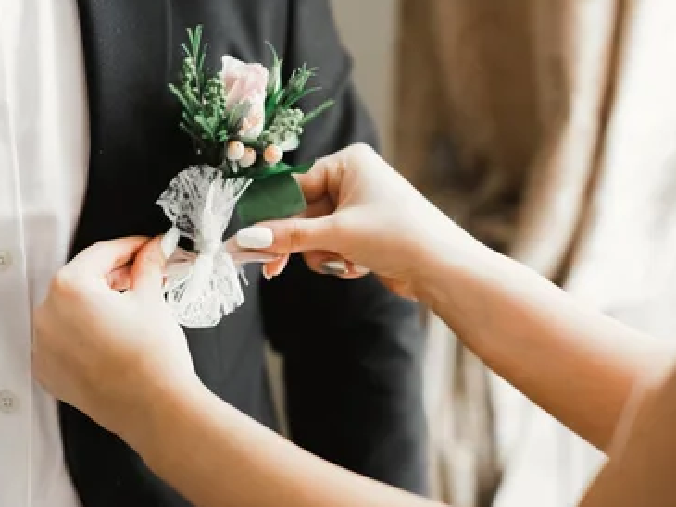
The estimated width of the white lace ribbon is 5.8cm.
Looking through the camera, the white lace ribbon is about 98.3cm away.
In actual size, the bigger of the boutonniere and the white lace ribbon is the boutonniere.
